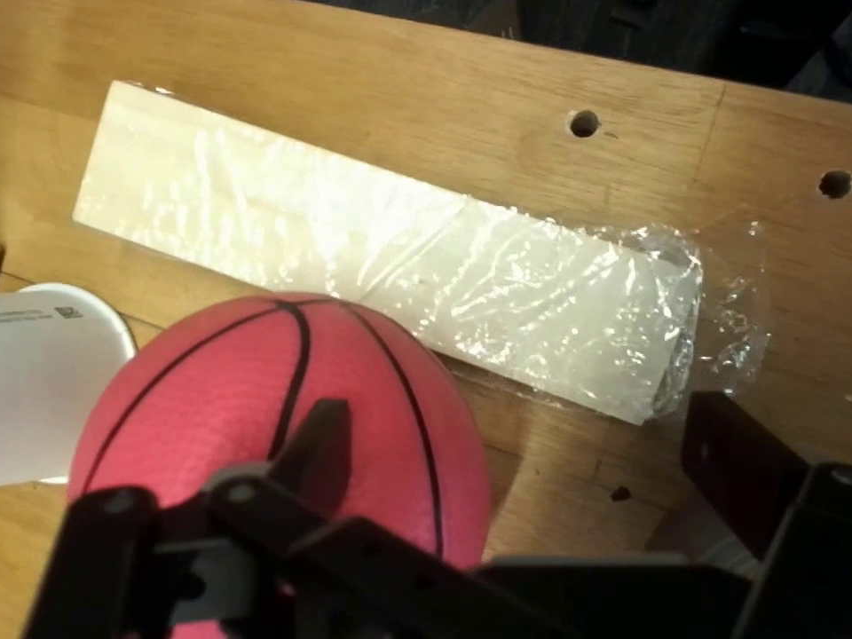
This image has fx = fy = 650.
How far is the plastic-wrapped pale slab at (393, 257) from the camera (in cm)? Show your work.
Physical span ≈ 21.6 cm
Endpoints: (88, 163), (692, 349)
Span in pixels = sqrt((692 - 88)^2 + (349 - 163)^2) = 632 px
Distance = focal length * physical span / span in pixels = 650 * 21.6 / 632 = 22.2 cm
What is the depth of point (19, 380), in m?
0.228
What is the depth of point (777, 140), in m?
0.210
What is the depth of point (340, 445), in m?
0.143
